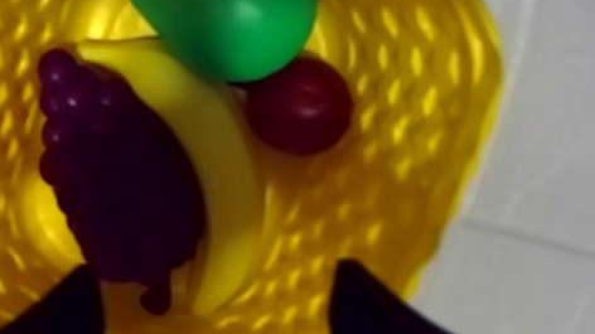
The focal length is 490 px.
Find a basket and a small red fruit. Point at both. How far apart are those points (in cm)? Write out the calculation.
Basket: at (405, 184), depth ≈ 18.5 cm
Small red fruit: at (301, 103), depth ≈ 19.9 cm
Difference across the image ≈ 5.1 cm
Depth difference = 19.9 - 18.5 = 1.4 cm
Straight-line distance = √(difference across the image² + depth difference²) = √(5.1² + 1.4²) = 5.3 cm
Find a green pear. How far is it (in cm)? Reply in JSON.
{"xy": [233, 3], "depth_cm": 16.6}
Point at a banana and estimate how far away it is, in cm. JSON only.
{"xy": [202, 159], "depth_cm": 20.4}
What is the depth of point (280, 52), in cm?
18.0
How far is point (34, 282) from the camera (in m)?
0.212
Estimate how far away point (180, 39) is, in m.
0.184
